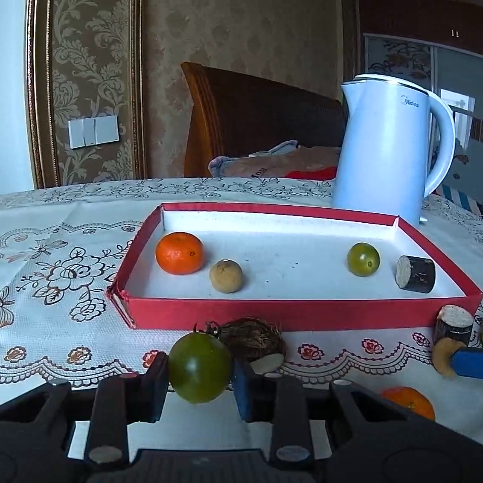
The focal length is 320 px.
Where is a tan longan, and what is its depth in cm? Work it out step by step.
Pixel: (225, 276)
Opposite edges: (209, 276), (243, 276)
Apparent size = 243 - 209 = 34 px
Real size: about 2.9 cm
Depth = focal length * real size / apparent size = 320 * 2.9 / 34 = 27.3 cm
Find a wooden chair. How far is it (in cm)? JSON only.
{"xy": [245, 119], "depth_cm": 129.7}
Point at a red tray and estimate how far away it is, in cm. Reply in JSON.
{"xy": [289, 313], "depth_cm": 21.6}
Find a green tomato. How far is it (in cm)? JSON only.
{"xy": [200, 368], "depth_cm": 13.6}
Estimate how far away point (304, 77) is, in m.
1.75
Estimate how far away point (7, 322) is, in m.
0.23
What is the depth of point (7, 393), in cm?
17.3
